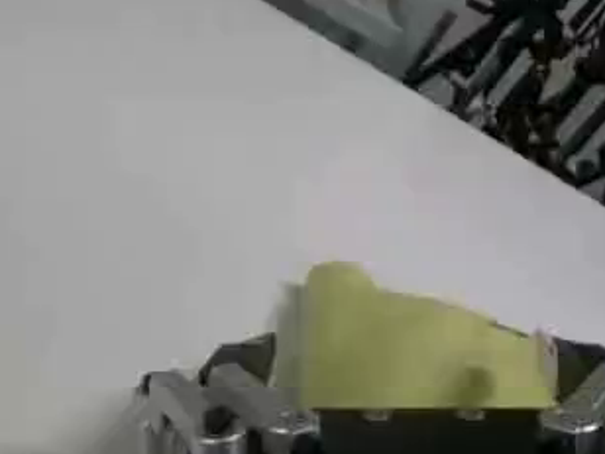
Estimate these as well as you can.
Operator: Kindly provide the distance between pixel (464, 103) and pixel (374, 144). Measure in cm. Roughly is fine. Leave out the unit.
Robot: 80
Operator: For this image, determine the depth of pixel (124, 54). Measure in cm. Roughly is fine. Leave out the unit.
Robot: 37
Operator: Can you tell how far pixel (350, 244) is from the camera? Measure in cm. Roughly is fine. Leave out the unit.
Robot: 34
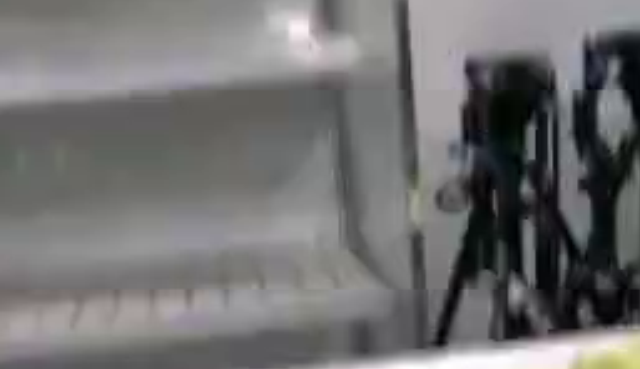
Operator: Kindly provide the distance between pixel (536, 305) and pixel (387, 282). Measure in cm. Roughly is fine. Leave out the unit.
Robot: 26
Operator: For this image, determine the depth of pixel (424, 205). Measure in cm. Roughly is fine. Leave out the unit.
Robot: 168
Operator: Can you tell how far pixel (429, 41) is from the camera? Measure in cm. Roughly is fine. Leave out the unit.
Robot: 182
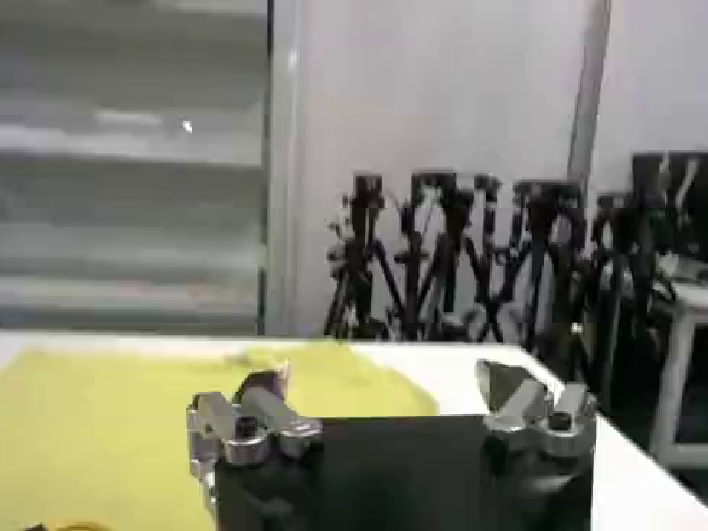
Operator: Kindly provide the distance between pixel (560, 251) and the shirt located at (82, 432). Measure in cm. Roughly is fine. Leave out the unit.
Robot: 128
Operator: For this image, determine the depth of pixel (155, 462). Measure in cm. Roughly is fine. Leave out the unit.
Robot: 35
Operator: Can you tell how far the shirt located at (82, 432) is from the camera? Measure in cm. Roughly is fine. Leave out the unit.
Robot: 38
